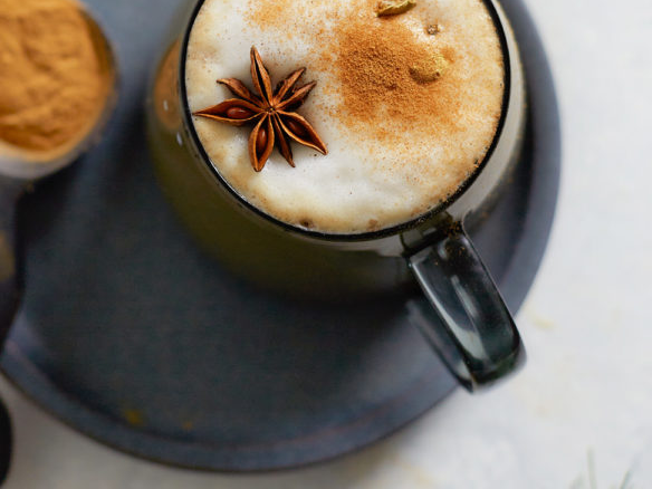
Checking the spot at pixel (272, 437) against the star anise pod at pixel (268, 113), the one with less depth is the star anise pod at pixel (268, 113).
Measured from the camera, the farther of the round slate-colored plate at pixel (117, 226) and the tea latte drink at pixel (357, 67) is the round slate-colored plate.
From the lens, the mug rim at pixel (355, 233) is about 33.2 centimetres away.
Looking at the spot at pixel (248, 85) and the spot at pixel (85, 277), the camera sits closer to the spot at pixel (248, 85).
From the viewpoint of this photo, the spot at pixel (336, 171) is 33.4 centimetres away.
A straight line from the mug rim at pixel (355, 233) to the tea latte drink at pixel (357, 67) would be 3.9 centimetres long.
